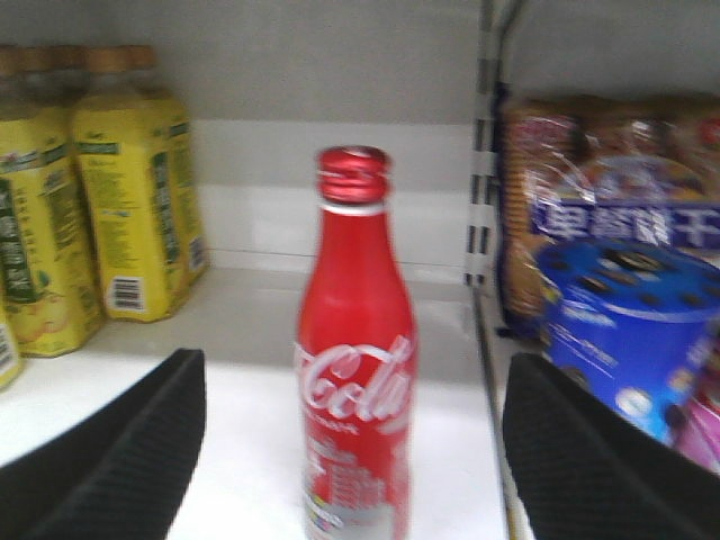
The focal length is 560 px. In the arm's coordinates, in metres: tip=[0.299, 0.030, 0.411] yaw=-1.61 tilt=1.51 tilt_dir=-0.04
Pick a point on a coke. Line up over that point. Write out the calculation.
Coke: pixel (353, 372)
Going straight down, the gripper lands: below the image
Gap right in the image ≈ -0.001 m
Gap up in the image ≈ 0.084 m
Image right, in the arm's axes = (cos(yaw), sin(yaw)) = (cos(-1.61), sin(-1.61)) = (-0.039, -0.999)
Image up, in the arm's axes = (-sin(yaw), cos(yaw)) = (0.999, -0.039)
Move = gap right × image right + gap up × image up = -0.001 × (-0.039, -0.999) + 0.084 × (0.999, -0.039) = (0.084, -0.002) m
Target = tip + move = (0.299, 0.030) + (0.084, -0.002) = (0.383, 0.028) m
Length of the move = √(0.084² + (-0.002)²) = 0.084 m
Lined up before the move (within 0.02 m)? 0.084 ≥ 0.02, so no
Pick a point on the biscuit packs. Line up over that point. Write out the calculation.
Biscuit packs: pixel (630, 224)
Going straight down, the gripper lands: below the image
Gap right in the image ≈ 0.199 m
Gap up in the image ≈ 0.281 m
Image right, in the arm's axes = (cos(yaw), sin(yaw)) = (cos(-1.61), sin(-1.61)) = (-0.039, -0.999)
Image up, in the arm's axes = (-sin(yaw), cos(yaw)) = (0.999, -0.039)
Move = gap right × image right + gap up × image up = 0.199 × (-0.039, -0.999) + 0.281 × (0.999, -0.039) = (0.273, -0.210) m
Target = tip + move = (0.299, 0.030) + (0.273, -0.210) = (0.572, -0.180) m
Length of the move = √(0.273² + (-0.210)²) = 0.344 m
Lined up before the move (within 0.02 m)? 0.344 ≥ 0.02, so no
